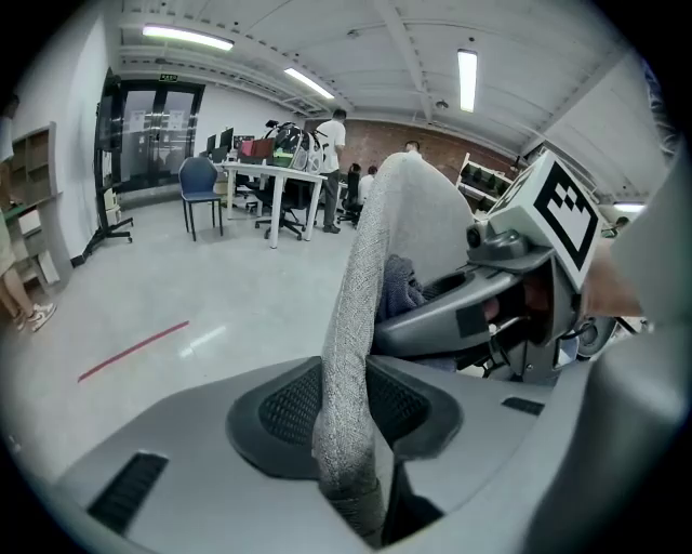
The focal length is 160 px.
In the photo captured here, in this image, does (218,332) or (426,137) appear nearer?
(218,332)

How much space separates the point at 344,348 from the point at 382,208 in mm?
109

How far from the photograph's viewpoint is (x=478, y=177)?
202.9cm

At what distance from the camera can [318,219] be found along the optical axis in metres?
3.107

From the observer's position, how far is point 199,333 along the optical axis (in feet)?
2.124

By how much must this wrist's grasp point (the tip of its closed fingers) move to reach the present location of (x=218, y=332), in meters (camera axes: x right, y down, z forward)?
(-0.641, 0.235, 0.589)

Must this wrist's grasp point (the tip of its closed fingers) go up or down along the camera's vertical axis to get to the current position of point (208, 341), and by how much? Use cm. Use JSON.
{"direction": "down", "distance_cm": 26.4}

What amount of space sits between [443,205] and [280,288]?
1.106 m

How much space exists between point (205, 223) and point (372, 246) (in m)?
2.525

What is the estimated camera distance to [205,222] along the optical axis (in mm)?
1754

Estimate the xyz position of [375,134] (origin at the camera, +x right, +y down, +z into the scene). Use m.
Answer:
(0.832, -3.482, 3.178)

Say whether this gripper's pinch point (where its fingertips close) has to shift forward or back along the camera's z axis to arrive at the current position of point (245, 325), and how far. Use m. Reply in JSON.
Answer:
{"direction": "forward", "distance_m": 0.684}

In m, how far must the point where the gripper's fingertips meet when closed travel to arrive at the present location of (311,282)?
1.198

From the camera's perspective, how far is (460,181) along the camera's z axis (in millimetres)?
2239

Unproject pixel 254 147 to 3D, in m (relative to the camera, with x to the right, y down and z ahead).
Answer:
(-0.871, -1.298, 1.257)

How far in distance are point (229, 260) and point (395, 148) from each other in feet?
13.226

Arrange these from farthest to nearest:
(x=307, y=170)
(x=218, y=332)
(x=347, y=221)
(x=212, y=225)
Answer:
(x=347, y=221), (x=212, y=225), (x=307, y=170), (x=218, y=332)

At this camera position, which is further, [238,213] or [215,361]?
[238,213]

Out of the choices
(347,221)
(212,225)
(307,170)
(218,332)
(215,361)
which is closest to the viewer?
(215,361)

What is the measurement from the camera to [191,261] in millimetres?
1066

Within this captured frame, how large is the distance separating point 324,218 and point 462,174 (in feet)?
8.236

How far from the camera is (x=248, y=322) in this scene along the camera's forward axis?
811 millimetres

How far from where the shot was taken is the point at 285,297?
3.509ft

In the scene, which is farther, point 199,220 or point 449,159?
point 449,159

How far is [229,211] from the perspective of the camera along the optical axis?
197.7 cm

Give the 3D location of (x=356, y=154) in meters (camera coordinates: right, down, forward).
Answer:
(0.374, -3.151, 3.575)

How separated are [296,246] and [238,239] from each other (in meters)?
0.653
